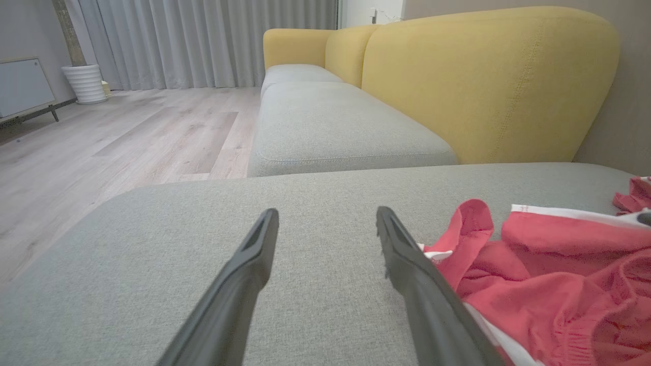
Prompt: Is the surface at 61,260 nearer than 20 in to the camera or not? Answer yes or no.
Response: yes

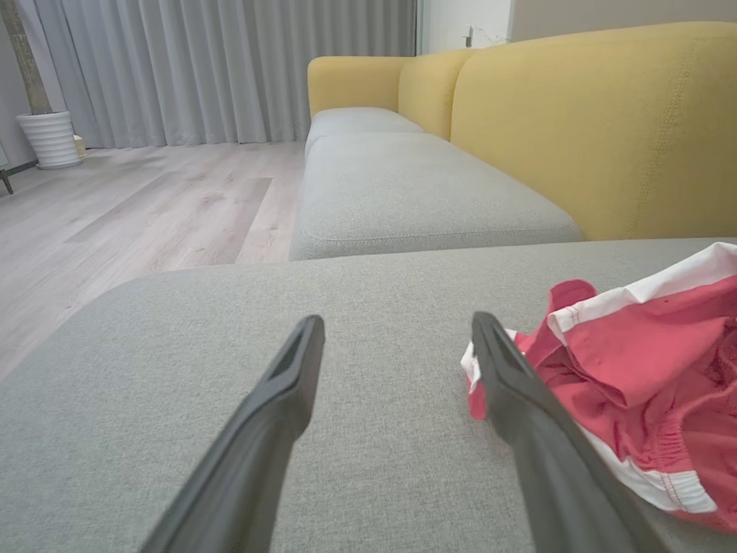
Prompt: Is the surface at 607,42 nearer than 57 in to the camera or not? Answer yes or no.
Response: yes

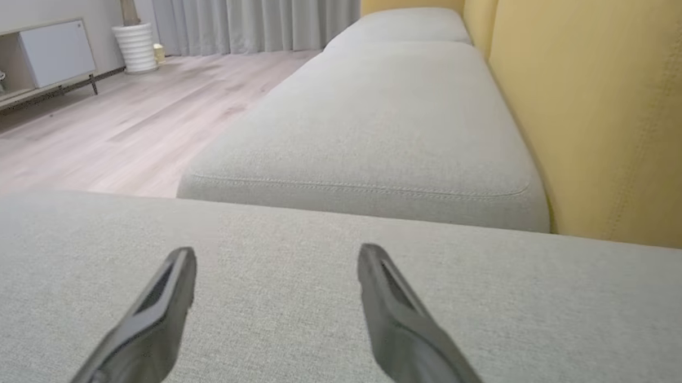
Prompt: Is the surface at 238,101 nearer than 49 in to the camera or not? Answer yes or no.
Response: no

